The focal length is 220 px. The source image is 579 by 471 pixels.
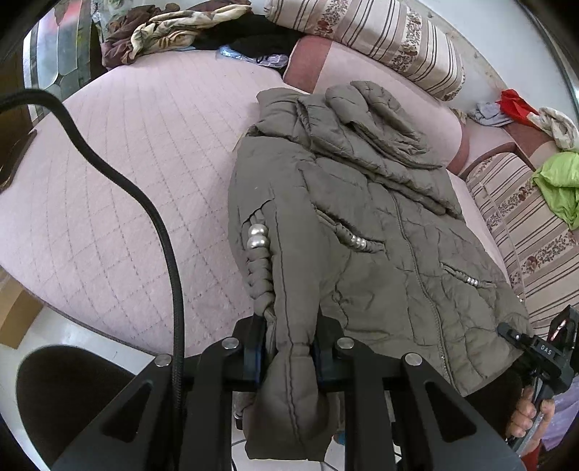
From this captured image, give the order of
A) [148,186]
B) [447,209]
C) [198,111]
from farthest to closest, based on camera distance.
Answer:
[447,209]
[198,111]
[148,186]

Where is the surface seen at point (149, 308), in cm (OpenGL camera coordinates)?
(-12.2, -5.8, -16.4)

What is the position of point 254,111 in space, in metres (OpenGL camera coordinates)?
(-0.067, 0.257, -0.382)

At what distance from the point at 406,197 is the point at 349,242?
0.676 feet

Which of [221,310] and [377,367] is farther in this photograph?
[221,310]

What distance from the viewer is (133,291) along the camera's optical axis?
16.3cm

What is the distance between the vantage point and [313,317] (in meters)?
0.10

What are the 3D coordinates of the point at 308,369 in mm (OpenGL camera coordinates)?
(8, -50, -77)

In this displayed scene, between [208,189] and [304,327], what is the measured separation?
0.21m

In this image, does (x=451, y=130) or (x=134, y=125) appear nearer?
(x=134, y=125)

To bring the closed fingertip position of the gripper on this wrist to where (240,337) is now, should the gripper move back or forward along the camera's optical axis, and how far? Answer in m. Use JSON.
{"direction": "back", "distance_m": 0.043}

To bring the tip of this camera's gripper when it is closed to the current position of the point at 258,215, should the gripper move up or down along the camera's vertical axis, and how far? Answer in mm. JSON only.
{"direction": "up", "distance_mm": 53}

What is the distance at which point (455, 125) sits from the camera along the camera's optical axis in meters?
0.62

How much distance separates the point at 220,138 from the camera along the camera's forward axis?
30.4cm

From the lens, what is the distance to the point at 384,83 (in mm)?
551

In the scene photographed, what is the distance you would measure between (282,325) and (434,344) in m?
0.20

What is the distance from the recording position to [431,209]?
0.37 metres

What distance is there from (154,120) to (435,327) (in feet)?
1.63

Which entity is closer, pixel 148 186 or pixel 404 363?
pixel 404 363

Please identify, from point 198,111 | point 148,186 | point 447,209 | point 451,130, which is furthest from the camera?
point 451,130

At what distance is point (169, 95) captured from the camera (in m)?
0.33

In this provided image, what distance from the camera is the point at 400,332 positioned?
0.19 metres

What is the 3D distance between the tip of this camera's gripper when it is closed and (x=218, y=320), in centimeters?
8.7

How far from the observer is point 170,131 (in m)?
0.28

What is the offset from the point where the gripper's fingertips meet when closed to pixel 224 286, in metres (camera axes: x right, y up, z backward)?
(-0.059, -0.006, -0.067)

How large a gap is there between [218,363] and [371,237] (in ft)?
0.73

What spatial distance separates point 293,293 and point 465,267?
0.35 meters
